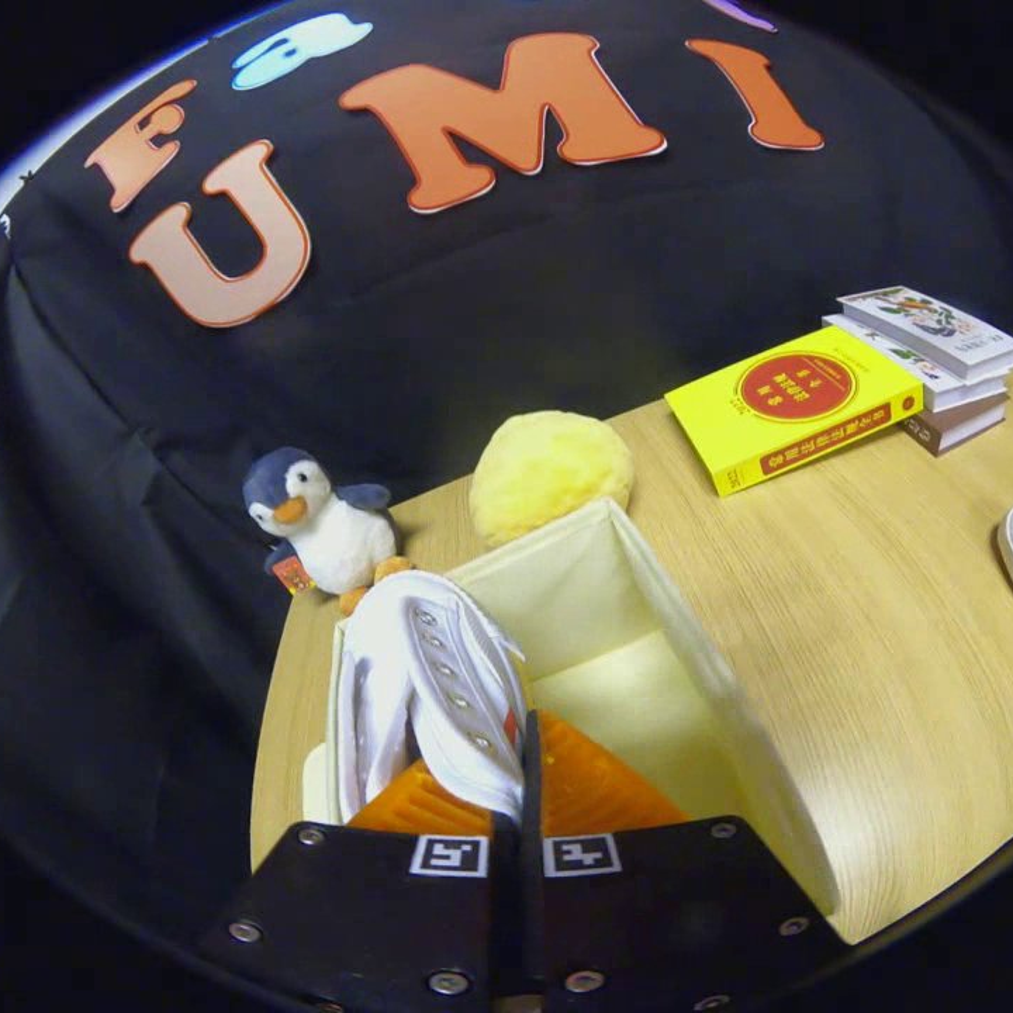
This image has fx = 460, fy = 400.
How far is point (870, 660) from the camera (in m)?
0.25
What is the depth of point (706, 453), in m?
0.42
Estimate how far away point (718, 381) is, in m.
0.48
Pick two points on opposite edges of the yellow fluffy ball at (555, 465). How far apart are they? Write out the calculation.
Real span ~ 15.8 cm
Opposite edges: (468, 492), (626, 444)
Span in the image = sqrt((626 - 468)**2 + (492 - 444)**2) = 165 px
